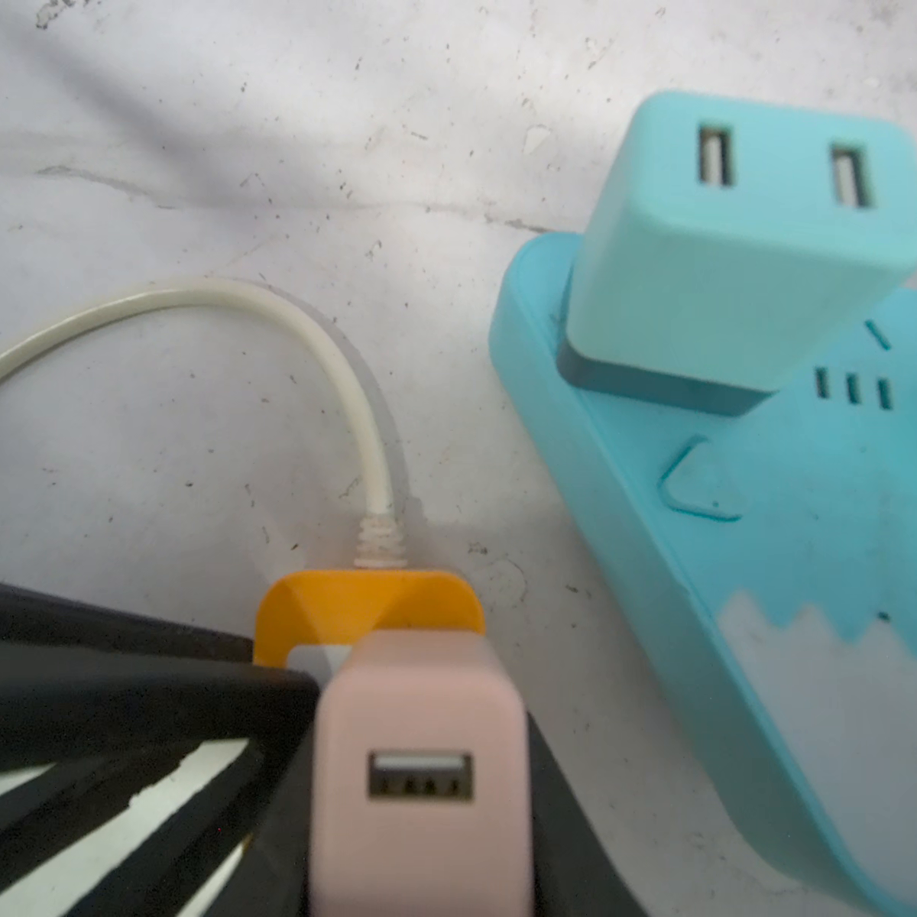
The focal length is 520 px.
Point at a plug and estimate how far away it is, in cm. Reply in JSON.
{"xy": [419, 792], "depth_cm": 6.2}
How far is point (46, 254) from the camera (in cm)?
16.4
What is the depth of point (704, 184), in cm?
6.9
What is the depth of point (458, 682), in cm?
6.5
